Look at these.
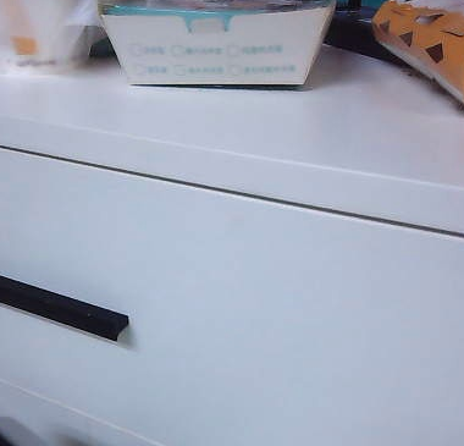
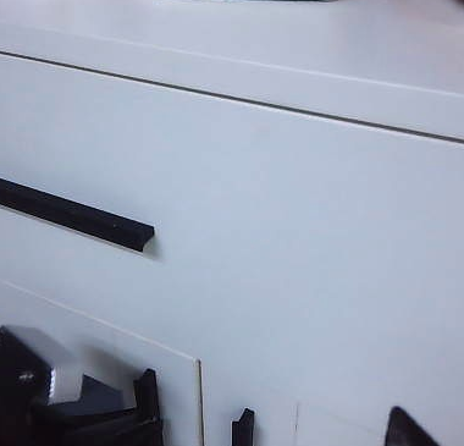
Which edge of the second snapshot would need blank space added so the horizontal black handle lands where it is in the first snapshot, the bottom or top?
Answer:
Top
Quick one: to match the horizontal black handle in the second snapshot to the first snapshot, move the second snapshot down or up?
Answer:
Down
